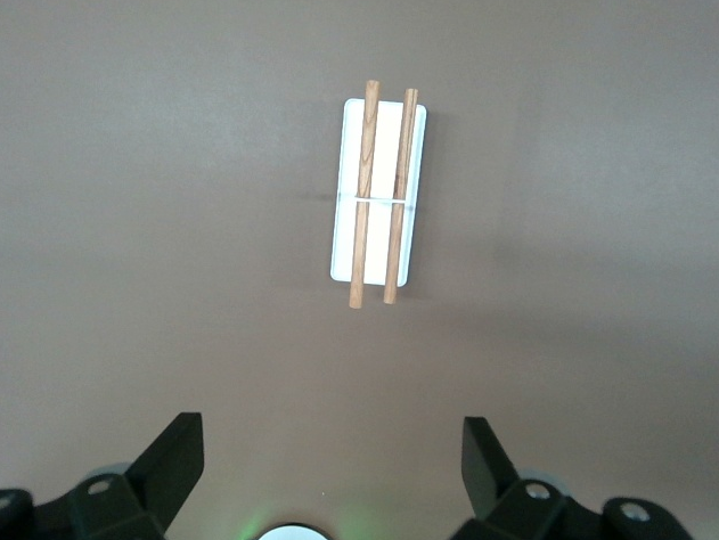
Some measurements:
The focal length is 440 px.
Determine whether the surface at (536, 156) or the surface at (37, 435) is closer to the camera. The surface at (536, 156)
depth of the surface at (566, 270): 61.2 cm
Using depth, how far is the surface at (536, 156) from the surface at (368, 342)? 34.3 cm
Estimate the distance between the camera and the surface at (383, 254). 58.0 cm
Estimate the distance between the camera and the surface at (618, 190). 58.8 cm
